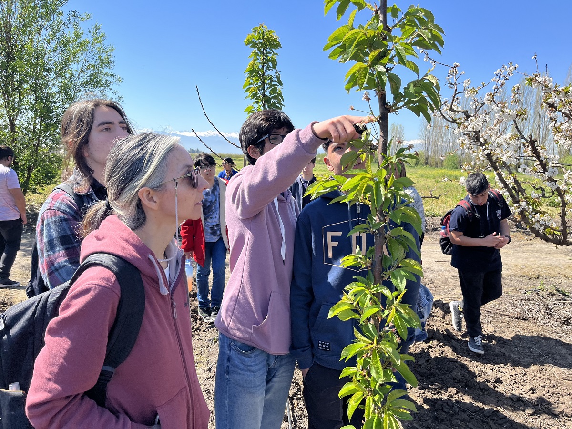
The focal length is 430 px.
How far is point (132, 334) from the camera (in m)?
1.053
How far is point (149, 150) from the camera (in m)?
1.221
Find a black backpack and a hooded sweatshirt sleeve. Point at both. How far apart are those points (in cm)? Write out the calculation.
Black backpack: pixel (35, 264), depth ≈ 140.4 cm
Hooded sweatshirt sleeve: pixel (301, 296), depth ≈ 152.2 cm
Gap across the image ≈ 88.1 cm
Depth gap = 152.2 − 140.4 = 11.8 cm
Total distance = √(gap across the image² + depth gap²) = √(88.1² + 11.8²) = 88.9 cm
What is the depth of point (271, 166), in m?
1.243
